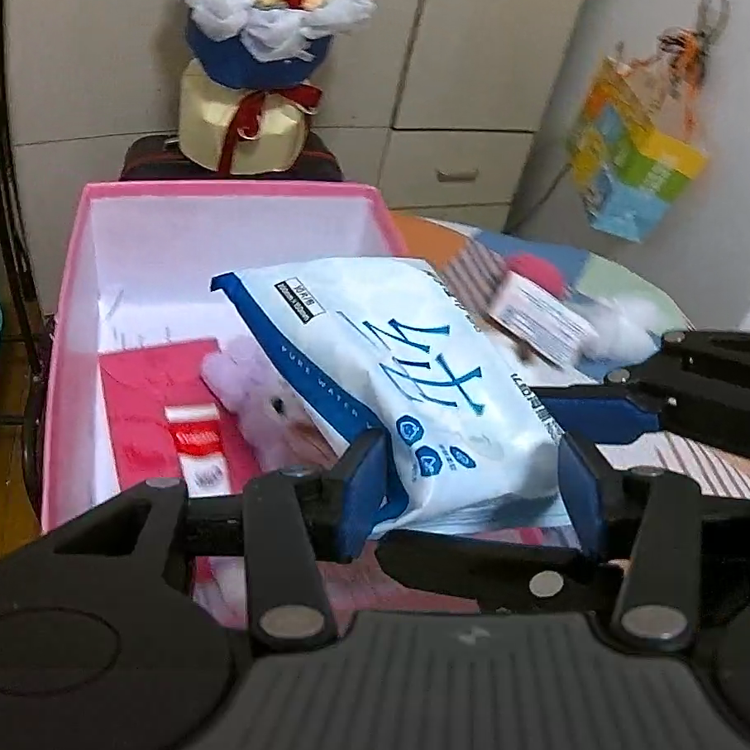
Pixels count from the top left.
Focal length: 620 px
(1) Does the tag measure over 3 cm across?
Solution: Yes.
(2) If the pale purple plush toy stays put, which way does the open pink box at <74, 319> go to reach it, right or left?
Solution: Right.
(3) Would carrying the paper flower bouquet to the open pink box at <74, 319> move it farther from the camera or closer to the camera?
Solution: Closer.
